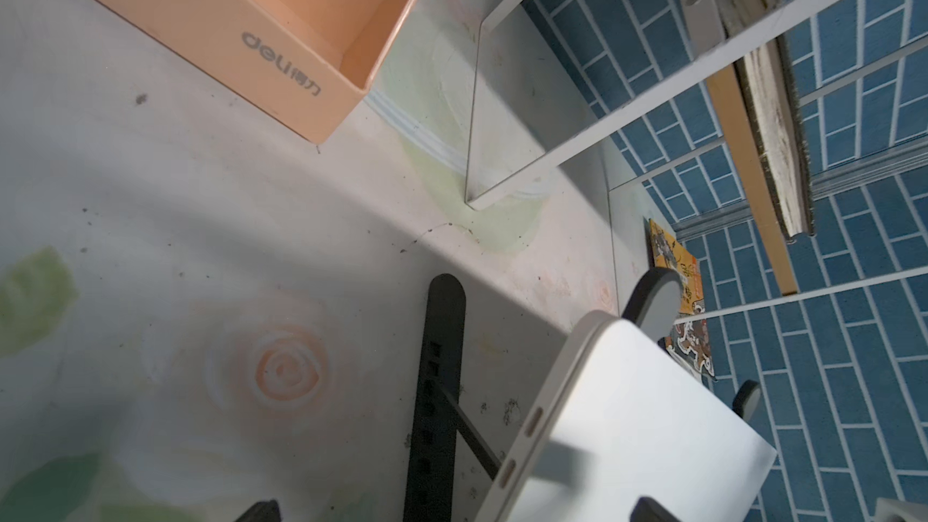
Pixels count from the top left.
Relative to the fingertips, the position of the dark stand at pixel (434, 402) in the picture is higher.
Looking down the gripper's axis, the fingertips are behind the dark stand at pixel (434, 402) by 87mm.
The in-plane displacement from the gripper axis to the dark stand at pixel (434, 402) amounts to 11mm left and 50mm down.
